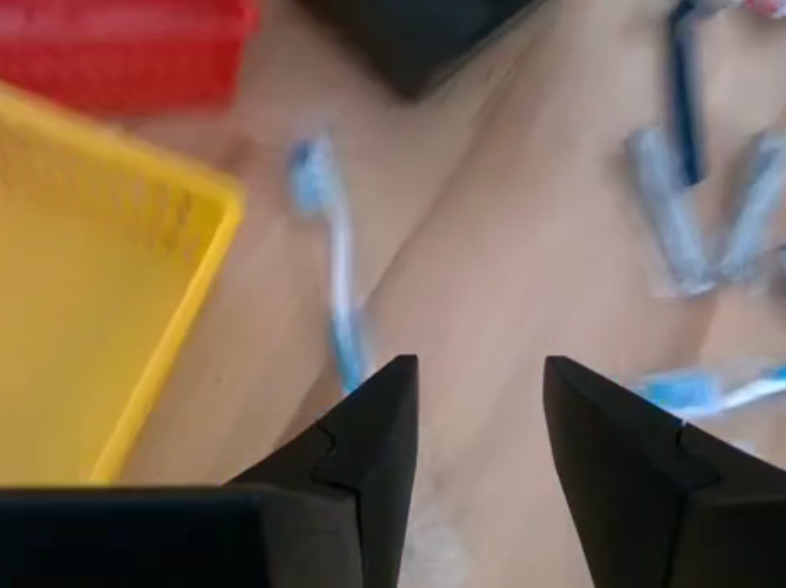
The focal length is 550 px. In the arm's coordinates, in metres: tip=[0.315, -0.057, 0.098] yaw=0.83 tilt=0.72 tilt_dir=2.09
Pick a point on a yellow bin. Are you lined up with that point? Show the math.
Yellow bin: at (27, 302)
Spot straight below the gripper: (390, 428)
Error right in the image: about -0.128 m
Error up in the image: about 0.039 m
Image right, in the arm's axes = (cos(yaw), sin(yaw)) = (cos(0.83), sin(0.83)) = (0.675, 0.738)
Image up, in the arm's axes = (-sin(yaw), cos(yaw)) = (-0.738, 0.675)
Move = error right * image right + error up * image up = -0.128 * (0.675, 0.738) + 0.039 * (-0.738, 0.675) = (-0.115, -0.068) m
New position = tip + move = (0.315, -0.057) + (-0.115, -0.068) = (0.200, -0.125) m
Distance to move = sqrt((-0.115)^2 + (-0.068)^2) = 0.134 m
Lined up (within 0.02 m)? 0.134 >= 0.02, so no
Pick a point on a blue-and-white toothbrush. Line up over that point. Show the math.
Blue-and-white toothbrush: at (339, 272)
Spot straight below the gripper: (390, 428)
Error right in the image: about -0.022 m
Error up in the image: about 0.060 m
Image right, in the arm's axes = (cos(yaw), sin(yaw)) = (cos(0.83), sin(0.83)) = (0.675, 0.738)
Image up, in the arm's axes = (-sin(yaw), cos(yaw)) = (-0.738, 0.675)
Move = error right * image right + error up * image up = -0.022 * (0.675, 0.738) + 0.060 * (-0.738, 0.675) = (-0.059, 0.024) m
New position = tip + move = (0.315, -0.057) + (-0.059, 0.024) = (0.256, -0.033) m
Distance to move = sqrt((-0.059)^2 + 0.024^2) = 0.064 m
Lined up before the move (within 0.02 m)? 0.064 >= 0.02, so no
